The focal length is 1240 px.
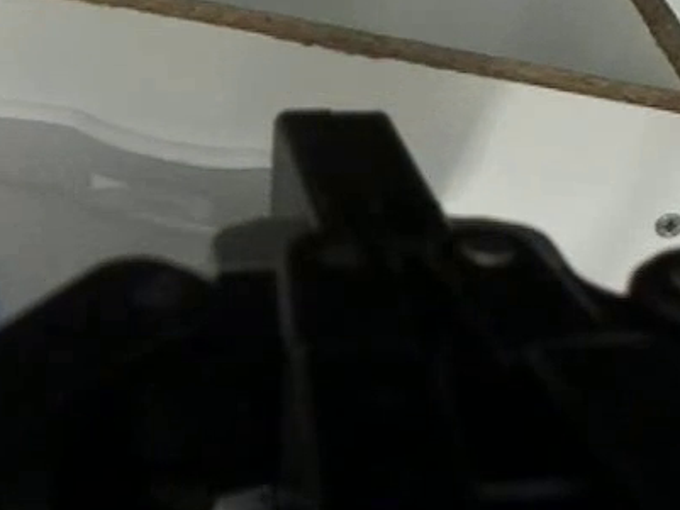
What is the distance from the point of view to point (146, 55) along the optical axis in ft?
0.97

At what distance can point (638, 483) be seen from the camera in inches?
3.56

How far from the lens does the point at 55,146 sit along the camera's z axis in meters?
0.30

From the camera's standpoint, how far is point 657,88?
32.7cm

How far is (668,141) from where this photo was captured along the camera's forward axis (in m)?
0.33

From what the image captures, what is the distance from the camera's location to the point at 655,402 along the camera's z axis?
0.325 ft
